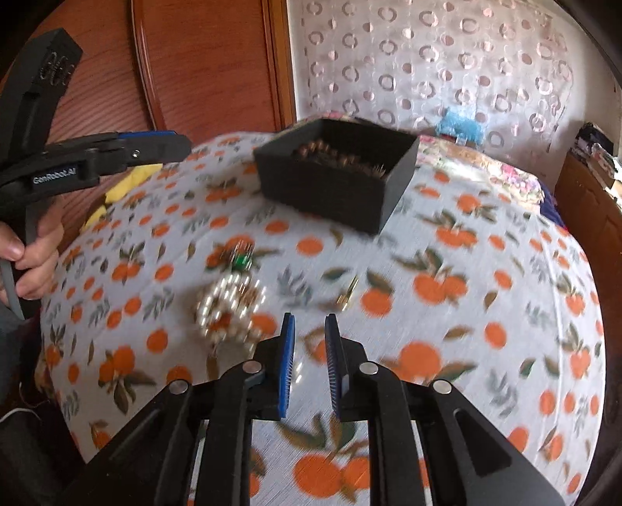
> At what distance from the camera does the surface at x=376, y=378 appear in cm? Roughly is fine.
7 cm
> At what distance from the camera does the surface at x=231, y=265 appear in cm? Roughly is fine.
18 cm
> At what distance from the camera does the surface at x=163, y=187 appear in cm? Roughly is fine.
30 cm
> At what distance from the camera does the surface at x=251, y=314 appear in cm? Roughly is fine.
15 cm
> At what distance from the camera does the surface at x=400, y=170 appear in cm? Roughly is fine.
18 cm
> At what distance from the camera does the surface at x=271, y=362 appear in cm? Roughly is fine.
8 cm
> Does the surface at x=306, y=373 sit beyond the 5 cm mark from the camera? Yes or no?
Yes
